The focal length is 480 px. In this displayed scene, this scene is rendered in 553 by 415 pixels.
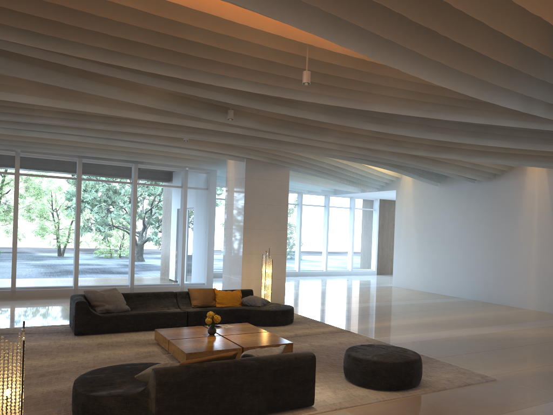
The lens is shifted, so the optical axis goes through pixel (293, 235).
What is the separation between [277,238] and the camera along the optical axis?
40.2 ft

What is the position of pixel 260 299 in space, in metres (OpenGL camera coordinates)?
(-0.67, -1.30, -9.77)

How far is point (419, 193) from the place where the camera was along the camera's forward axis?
53.9 ft

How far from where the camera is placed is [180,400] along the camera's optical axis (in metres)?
4.26

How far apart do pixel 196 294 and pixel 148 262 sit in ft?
14.7

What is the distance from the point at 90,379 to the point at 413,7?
4.52m

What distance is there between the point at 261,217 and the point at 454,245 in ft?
21.9

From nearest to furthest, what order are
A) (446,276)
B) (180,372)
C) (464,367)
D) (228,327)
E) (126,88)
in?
(180,372) → (126,88) → (464,367) → (228,327) → (446,276)

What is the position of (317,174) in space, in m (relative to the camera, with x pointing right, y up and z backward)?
(0.69, 1.73, -13.63)

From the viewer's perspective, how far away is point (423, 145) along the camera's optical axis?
375 inches

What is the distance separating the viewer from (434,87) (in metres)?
6.41

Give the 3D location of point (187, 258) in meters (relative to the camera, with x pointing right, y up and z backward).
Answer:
(-3.04, -0.68, -13.82)

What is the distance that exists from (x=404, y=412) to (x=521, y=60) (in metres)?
3.95

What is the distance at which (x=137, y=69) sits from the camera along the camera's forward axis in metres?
5.07

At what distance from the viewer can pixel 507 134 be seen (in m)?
8.32

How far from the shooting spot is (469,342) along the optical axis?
850 cm

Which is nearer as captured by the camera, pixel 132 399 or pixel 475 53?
pixel 132 399

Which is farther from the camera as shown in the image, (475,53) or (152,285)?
(152,285)

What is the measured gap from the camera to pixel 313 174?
46.1 ft

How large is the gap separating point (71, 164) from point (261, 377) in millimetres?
9811

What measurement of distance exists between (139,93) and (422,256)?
1209 cm

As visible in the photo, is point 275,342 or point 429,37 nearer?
point 429,37

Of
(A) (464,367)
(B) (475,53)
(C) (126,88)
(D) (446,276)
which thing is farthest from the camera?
(D) (446,276)
